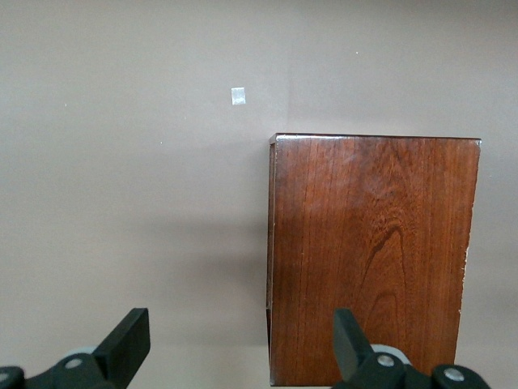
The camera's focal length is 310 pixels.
(1) which direction should the robot hand go, and how much, to face the block seen at (369, 212) straight on
Measure in meters. A rough figure will do.
Solution: 0.15 m to the right and 0.02 m up.
(2) How far forward along the approach axis does the block seen at (369, 212) sit relative to the gripper's fingertips? Measure in meters. A rough figure will do.
Solution: 0.24 m.
